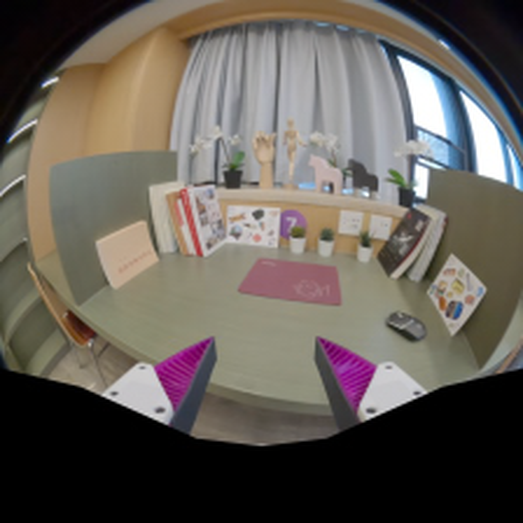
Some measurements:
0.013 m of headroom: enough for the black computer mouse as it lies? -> no
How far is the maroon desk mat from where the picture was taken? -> 0.559 m
